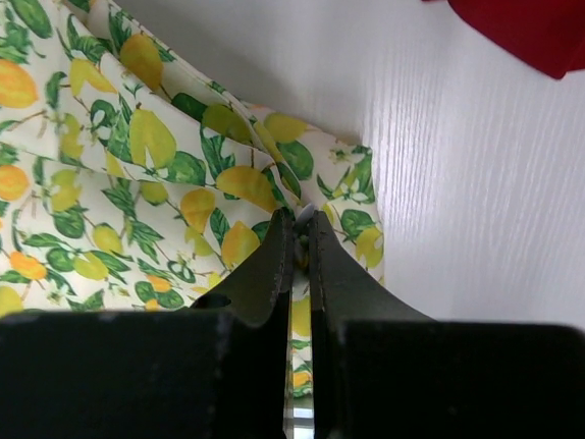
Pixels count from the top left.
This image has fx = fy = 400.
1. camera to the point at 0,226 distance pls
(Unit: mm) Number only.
246
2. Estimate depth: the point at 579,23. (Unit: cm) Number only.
17.6
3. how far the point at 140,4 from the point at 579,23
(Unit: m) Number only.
0.211
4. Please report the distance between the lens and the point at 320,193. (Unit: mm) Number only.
204
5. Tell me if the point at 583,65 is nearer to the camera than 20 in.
Yes.
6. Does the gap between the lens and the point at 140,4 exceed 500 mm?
No.
